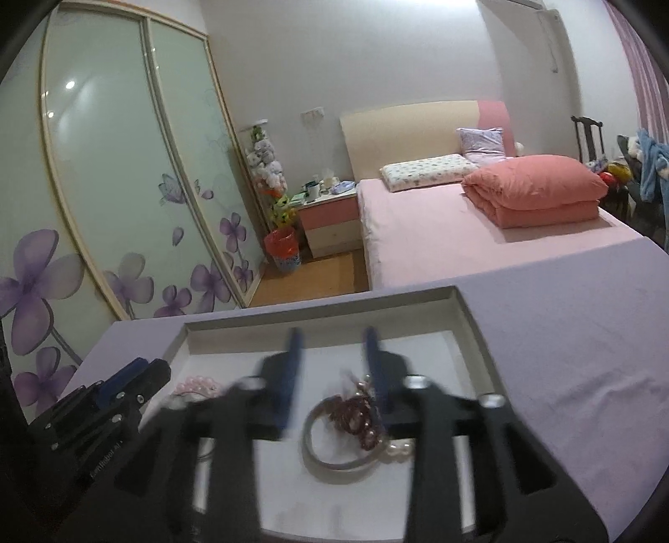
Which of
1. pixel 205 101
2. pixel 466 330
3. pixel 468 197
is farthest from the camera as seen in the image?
pixel 205 101

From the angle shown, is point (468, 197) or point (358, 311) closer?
point (358, 311)

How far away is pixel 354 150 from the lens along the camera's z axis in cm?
180.2

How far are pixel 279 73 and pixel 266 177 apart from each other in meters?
0.90

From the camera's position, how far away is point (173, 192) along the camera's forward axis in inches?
44.68

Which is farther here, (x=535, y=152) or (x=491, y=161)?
(x=535, y=152)

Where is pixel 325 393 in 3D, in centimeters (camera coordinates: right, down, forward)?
(-0.7, 10.1, 19.9)

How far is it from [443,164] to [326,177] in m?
0.88

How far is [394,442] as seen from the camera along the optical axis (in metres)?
0.14

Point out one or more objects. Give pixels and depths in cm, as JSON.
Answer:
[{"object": "dark red beads", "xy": [356, 414], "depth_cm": 16.0}, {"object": "tray", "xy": [464, 318], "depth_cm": 20.0}]

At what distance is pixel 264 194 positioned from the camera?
191.4cm

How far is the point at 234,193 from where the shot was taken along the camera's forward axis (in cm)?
175.7

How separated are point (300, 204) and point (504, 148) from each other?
5.694ft

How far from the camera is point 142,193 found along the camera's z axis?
0.91m

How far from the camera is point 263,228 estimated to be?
2150mm

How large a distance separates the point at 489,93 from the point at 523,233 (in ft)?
5.16

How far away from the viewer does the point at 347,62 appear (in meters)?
1.48

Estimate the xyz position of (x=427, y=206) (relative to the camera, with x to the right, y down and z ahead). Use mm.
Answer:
(486, -348, 1249)
